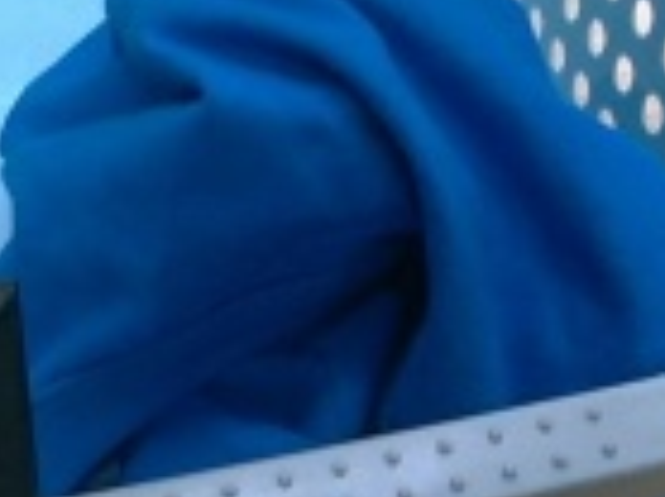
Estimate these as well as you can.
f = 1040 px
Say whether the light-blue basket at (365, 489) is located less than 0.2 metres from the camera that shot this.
Yes.
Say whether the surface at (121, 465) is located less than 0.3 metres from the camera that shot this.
Yes.
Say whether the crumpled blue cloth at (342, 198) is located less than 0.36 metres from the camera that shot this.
Yes.
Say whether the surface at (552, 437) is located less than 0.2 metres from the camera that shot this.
Yes.
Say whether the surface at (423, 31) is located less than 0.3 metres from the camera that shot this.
Yes.
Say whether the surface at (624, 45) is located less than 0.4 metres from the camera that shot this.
Yes.
